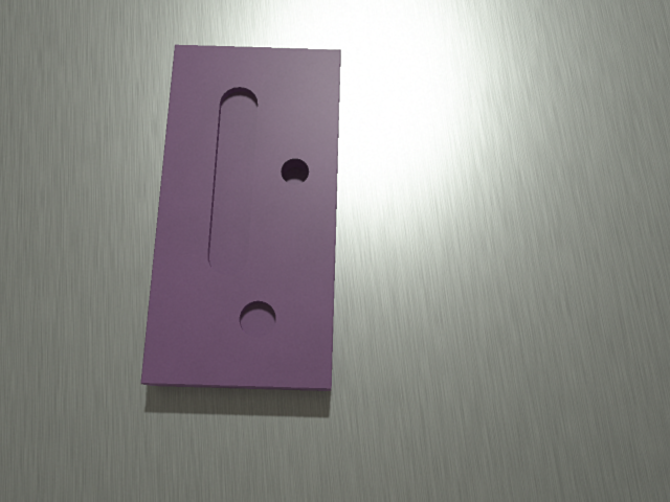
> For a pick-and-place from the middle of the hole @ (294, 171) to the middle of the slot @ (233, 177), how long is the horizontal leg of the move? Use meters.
0.027
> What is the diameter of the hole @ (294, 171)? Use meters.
0.013
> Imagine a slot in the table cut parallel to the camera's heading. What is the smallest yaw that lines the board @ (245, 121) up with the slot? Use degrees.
1
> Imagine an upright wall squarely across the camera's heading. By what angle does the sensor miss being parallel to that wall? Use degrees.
76
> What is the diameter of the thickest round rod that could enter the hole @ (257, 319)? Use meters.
0.015
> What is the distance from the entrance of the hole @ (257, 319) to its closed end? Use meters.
0.005
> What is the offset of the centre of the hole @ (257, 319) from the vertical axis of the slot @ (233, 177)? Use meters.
0.064
